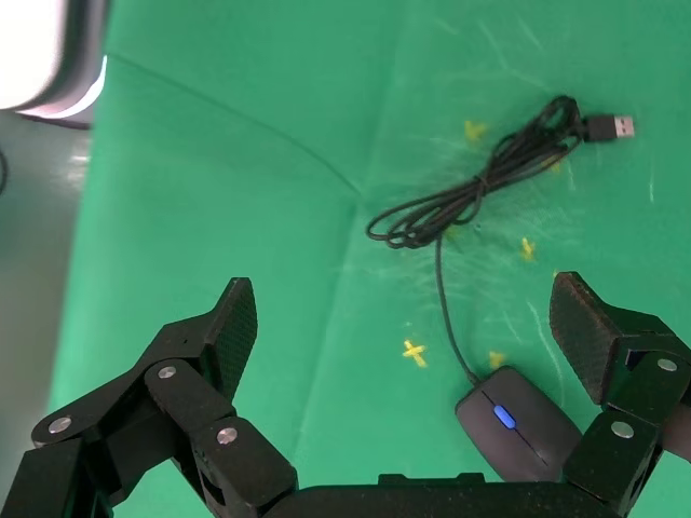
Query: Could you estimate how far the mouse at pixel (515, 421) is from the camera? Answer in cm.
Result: About 30.3 cm.
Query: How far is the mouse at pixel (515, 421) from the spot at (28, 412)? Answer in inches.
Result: About 12.6 in.
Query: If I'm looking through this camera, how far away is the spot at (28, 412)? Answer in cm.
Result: About 31.6 cm.
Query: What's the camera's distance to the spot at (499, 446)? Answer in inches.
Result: About 12.1 in.
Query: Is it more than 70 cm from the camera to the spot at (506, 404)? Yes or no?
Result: No.
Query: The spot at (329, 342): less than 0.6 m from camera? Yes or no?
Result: Yes.
